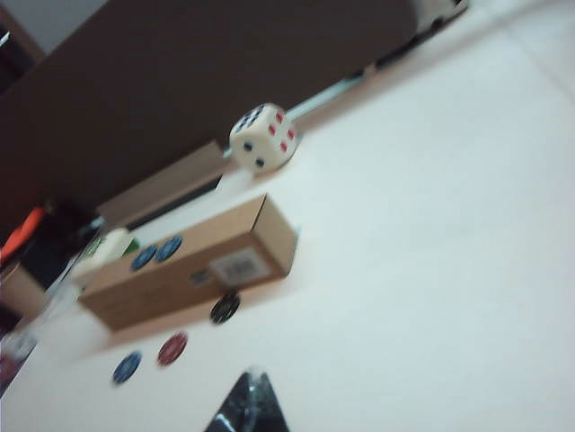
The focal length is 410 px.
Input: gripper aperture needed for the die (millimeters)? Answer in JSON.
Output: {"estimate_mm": 109}
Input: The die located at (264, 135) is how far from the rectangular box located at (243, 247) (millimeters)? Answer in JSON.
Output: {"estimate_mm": 262}
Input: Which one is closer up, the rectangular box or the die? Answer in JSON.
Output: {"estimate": "rectangular box"}
